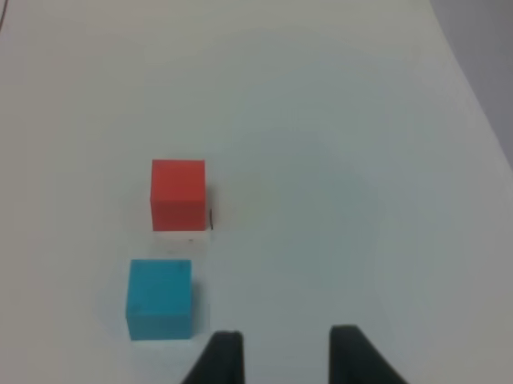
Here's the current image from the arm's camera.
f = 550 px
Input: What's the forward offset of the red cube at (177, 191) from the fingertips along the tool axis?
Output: 0.289 m.
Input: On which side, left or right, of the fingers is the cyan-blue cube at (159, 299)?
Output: Left.
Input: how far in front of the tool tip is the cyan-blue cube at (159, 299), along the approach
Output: 0.211 m.
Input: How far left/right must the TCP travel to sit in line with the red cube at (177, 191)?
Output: Left by 0.057 m.
